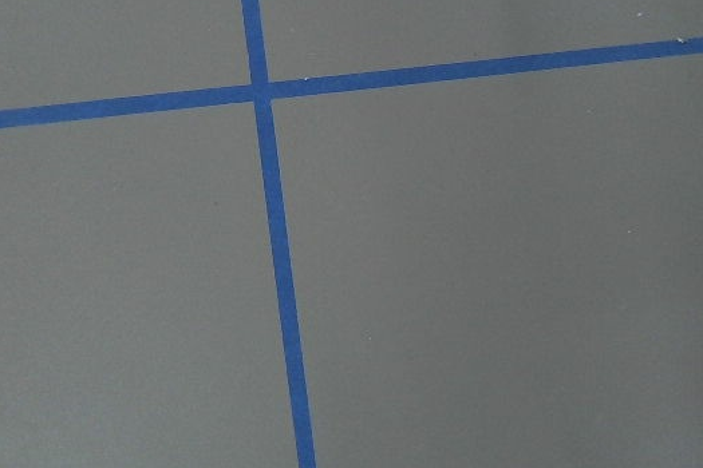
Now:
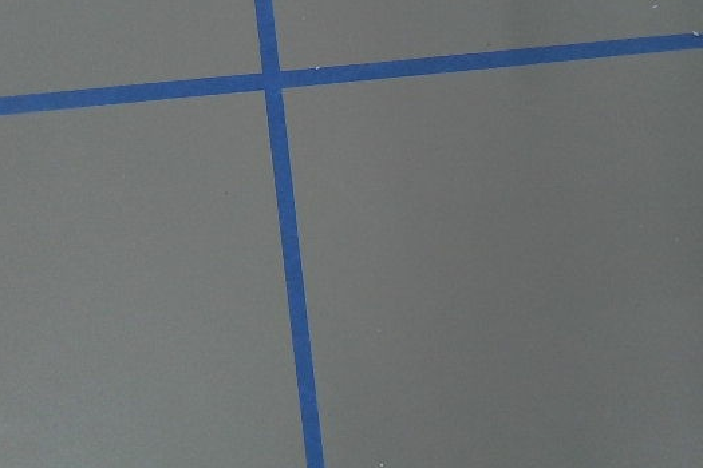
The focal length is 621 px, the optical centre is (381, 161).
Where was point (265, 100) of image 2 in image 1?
[255, 112]
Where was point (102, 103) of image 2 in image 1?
[92, 116]
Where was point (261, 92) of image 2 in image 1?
[251, 104]
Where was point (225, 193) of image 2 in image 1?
[216, 204]
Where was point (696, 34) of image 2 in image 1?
[682, 40]
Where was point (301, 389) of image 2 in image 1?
[294, 398]
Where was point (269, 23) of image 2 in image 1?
[258, 34]
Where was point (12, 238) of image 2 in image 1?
[4, 251]
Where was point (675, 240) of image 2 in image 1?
[664, 245]
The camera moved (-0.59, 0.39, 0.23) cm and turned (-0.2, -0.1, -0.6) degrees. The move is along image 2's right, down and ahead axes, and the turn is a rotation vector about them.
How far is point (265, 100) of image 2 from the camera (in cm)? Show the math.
In image 1: (255, 112)
Lens distortion: small
With the camera's turn undone = (255, 112) rotated by (0.2, 0.1, 0.6) degrees = (257, 109)
Disparity in y = 109 - 100 = 9 px, too small to triangulate
Estimated depth ~ 36.4 cm
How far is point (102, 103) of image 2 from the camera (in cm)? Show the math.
In image 1: (92, 116)
Lens distortion: small
With the camera's turn undone = (92, 116) rotated by (0.2, 0.1, 0.6) degrees = (94, 111)
Disparity in x = 94 - 102 = -8 px, too small to triangulate
Estimated depth ~ 35.4 cm
